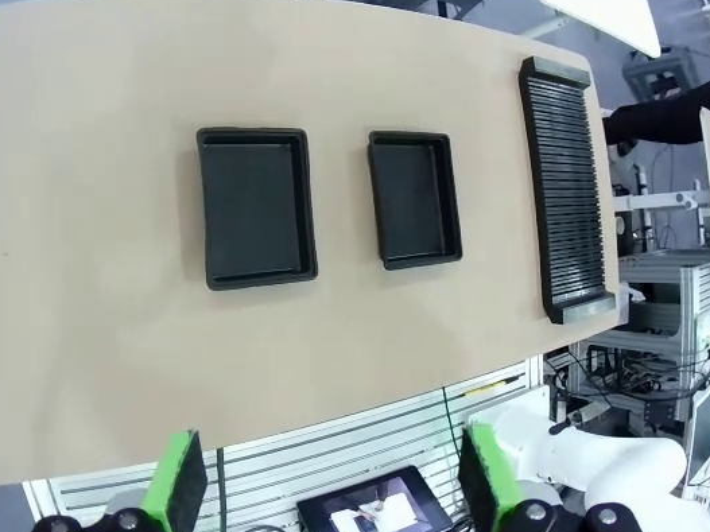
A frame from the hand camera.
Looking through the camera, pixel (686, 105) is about 1714 mm away.
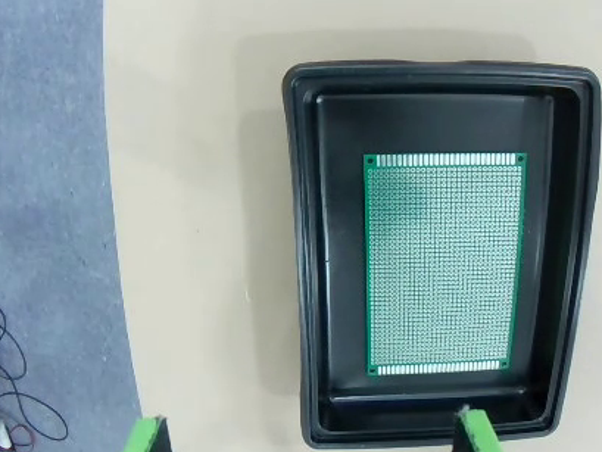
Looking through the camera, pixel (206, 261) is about 267 mm away.
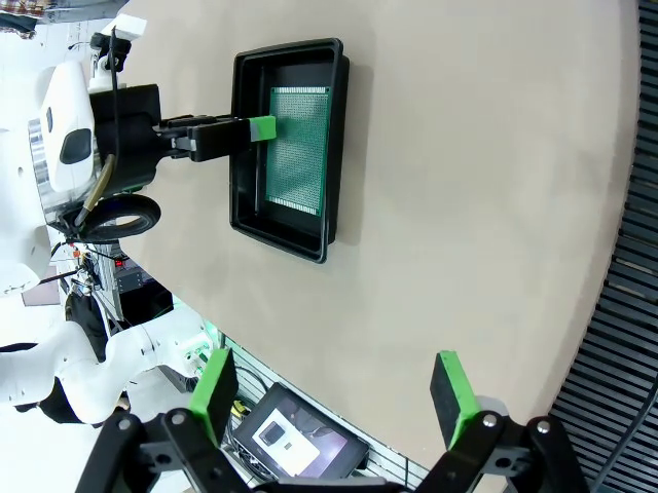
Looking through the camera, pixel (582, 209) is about 192 mm away.
